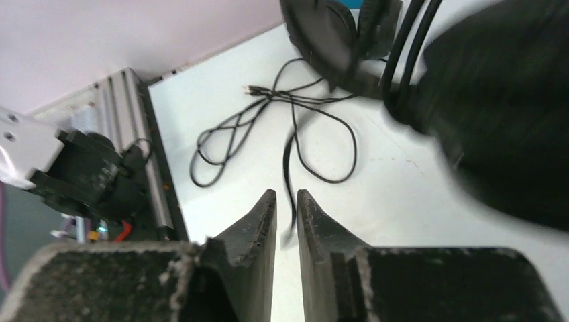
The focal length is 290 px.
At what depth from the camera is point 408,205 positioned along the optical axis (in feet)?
1.157

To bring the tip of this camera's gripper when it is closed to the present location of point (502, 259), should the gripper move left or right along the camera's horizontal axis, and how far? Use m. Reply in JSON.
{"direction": "right", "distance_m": 0.026}

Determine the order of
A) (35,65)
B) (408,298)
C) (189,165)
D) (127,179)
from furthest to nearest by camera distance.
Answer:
(35,65) > (189,165) > (127,179) > (408,298)

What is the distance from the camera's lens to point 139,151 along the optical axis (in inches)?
18.03

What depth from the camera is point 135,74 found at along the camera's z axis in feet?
1.964

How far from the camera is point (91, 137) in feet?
1.068

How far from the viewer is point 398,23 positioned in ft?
1.334

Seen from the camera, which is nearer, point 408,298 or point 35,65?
point 408,298

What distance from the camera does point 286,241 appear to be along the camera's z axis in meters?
0.359

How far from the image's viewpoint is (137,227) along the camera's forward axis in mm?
397

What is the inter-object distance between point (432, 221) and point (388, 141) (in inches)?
4.73

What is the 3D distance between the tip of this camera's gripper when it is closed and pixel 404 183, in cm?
26.4

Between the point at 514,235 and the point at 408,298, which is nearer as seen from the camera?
the point at 408,298

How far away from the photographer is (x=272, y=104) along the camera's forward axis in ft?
1.539

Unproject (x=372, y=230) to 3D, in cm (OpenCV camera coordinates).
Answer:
(10.3, 8.3, 34.7)

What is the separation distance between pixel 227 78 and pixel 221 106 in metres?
0.062

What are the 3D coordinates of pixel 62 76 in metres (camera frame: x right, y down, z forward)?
(-0.431, -0.162, 0.547)

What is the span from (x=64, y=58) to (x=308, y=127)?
470mm

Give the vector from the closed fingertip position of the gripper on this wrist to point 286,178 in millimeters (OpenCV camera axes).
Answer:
(0, 5, 251)

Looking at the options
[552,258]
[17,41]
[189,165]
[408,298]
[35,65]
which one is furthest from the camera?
[35,65]

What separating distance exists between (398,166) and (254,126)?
0.724 feet

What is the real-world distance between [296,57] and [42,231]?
48.9 centimetres

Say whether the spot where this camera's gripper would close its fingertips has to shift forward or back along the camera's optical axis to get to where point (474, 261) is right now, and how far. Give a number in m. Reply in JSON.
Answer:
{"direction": "back", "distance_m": 0.117}

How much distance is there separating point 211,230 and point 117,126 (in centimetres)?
28.2

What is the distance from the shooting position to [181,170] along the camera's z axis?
0.440 metres

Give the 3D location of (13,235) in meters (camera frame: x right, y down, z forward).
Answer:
(-0.417, 0.113, 0.437)

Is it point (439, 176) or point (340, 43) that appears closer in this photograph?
point (439, 176)
